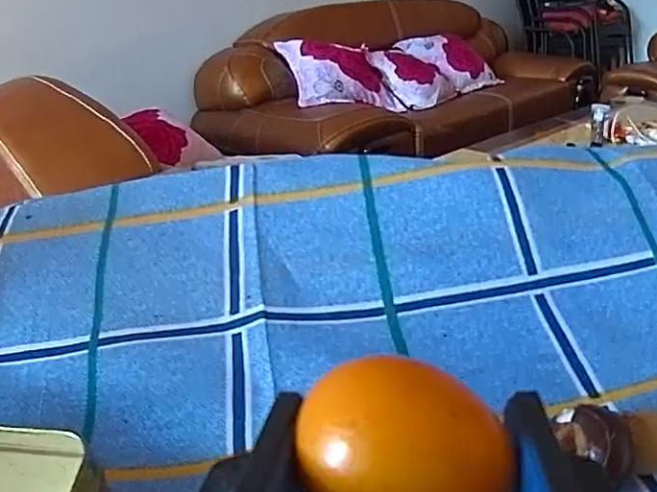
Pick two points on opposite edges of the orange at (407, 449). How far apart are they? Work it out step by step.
True size: about 3.9 cm
Edges: (295, 449), (513, 449)
Size in pixels = 513 - 295 = 218 px
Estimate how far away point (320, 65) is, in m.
2.32
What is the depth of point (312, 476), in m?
0.10
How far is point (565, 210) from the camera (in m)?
0.33
